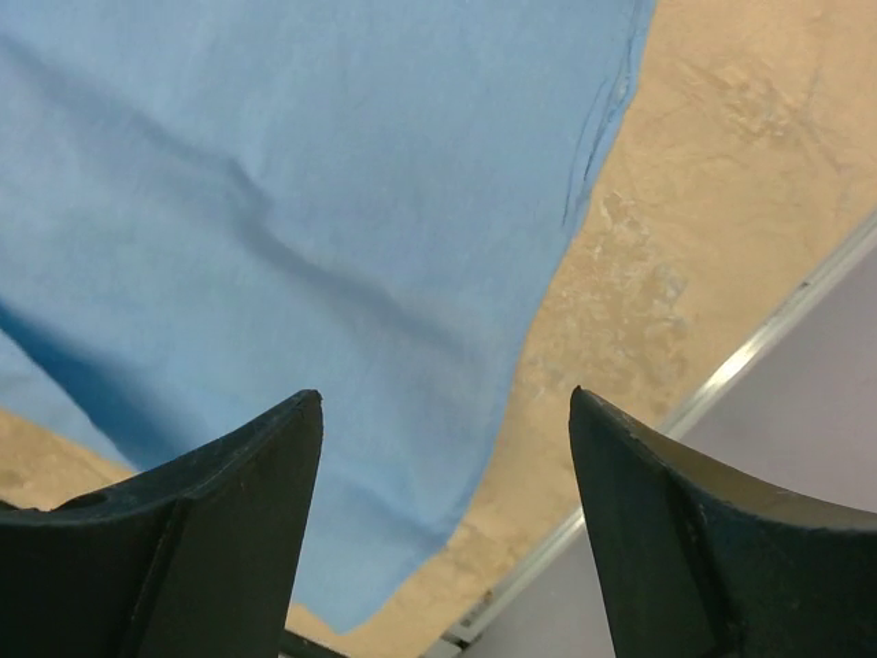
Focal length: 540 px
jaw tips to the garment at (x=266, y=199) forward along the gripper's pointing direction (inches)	5
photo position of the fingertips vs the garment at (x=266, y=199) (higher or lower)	lower
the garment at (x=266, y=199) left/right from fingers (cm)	8 left
